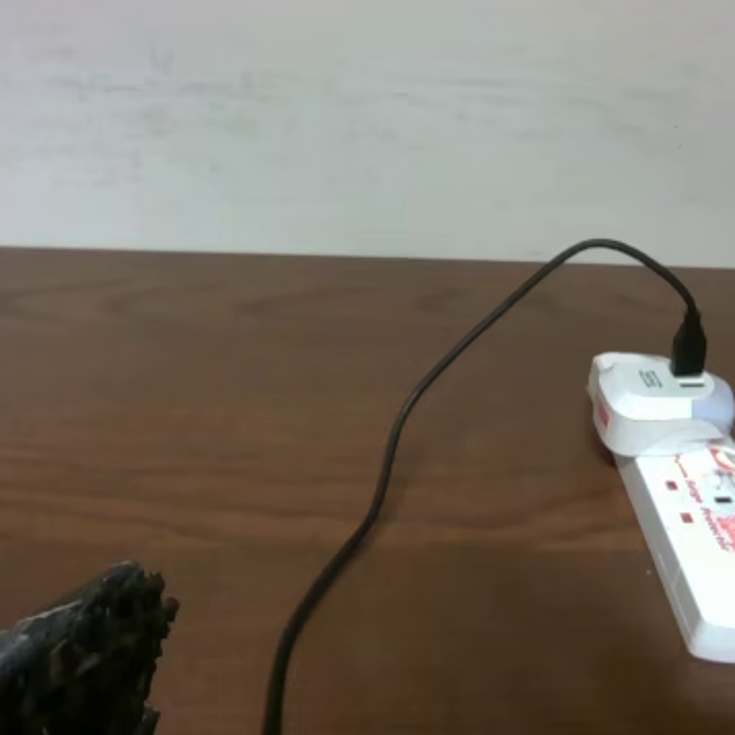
Input: In the direction the gripper is pointing, how far off is the charger at (690, 346)? Roughly is fine.
Output: 25 cm.
Input: In the direction the gripper is pointing, how far off is the socket at (709, 507)? Roughly is fine.
Output: 19 cm.
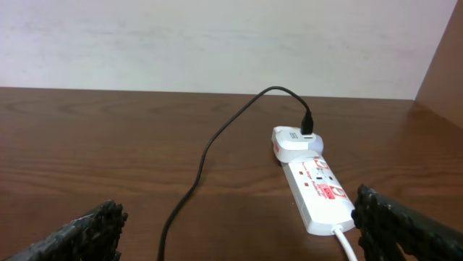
Input: In the direction the gripper is pointing, how far off is the socket at (317, 190)? Roughly is fine.
Output: 17 cm.
